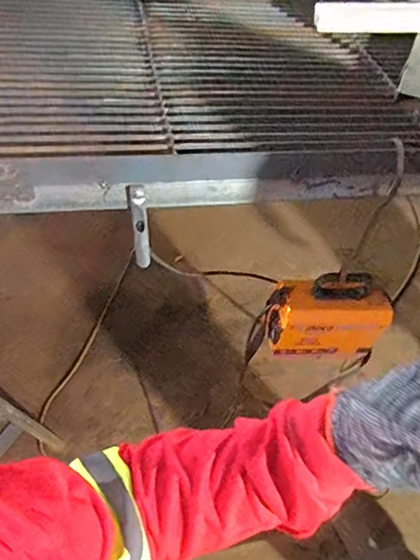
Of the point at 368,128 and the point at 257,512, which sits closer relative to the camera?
the point at 257,512

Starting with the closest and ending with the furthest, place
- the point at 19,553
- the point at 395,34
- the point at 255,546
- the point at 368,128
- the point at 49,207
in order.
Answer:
the point at 19,553
the point at 49,207
the point at 368,128
the point at 395,34
the point at 255,546

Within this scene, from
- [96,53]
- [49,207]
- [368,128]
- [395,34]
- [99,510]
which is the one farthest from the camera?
[395,34]

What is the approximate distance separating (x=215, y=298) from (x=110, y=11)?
113.1cm

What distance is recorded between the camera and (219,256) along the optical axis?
2.239 m

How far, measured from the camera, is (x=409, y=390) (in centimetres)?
27.2

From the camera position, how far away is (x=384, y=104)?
929 millimetres

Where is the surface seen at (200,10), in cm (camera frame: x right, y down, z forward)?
(-2.0, -61.4, 113.9)

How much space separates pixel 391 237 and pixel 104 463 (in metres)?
2.281

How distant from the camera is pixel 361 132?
2.836ft

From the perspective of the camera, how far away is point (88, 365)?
1.765 metres

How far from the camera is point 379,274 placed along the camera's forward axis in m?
2.234

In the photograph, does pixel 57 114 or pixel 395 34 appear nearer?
pixel 57 114

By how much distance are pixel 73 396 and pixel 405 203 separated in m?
1.726

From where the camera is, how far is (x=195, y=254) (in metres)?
2.201

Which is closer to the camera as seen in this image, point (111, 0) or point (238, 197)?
point (238, 197)

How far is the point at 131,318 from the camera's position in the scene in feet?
6.157

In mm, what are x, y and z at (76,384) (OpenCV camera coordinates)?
(-471, 372, 1719)

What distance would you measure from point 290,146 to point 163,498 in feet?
2.041

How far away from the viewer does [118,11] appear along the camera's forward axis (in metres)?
1.151

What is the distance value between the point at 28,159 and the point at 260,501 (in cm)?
62.2

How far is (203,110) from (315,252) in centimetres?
147.6

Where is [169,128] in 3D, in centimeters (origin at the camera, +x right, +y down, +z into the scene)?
(-6.8, -25.2, 82.6)
